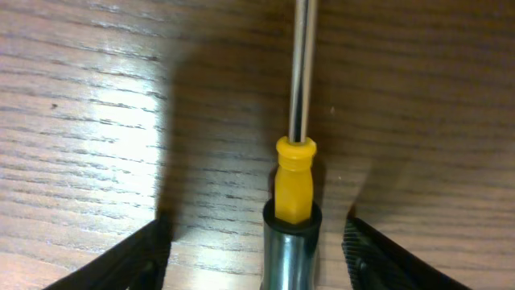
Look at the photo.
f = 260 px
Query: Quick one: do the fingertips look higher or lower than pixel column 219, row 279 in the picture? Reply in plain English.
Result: In the picture, the fingertips appear higher than pixel column 219, row 279.
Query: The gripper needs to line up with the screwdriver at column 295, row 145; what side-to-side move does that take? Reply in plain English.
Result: With respect to the gripper tips, the lateral displacement of the screwdriver at column 295, row 145 is 11 mm right.
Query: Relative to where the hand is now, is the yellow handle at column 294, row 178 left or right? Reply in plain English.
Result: To grasp the yellow handle at column 294, row 178, the jaws have to slide right.
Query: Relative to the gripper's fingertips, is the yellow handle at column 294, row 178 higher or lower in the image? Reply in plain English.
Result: In the image, the yellow handle at column 294, row 178 appears higher than the gripper's fingertips.
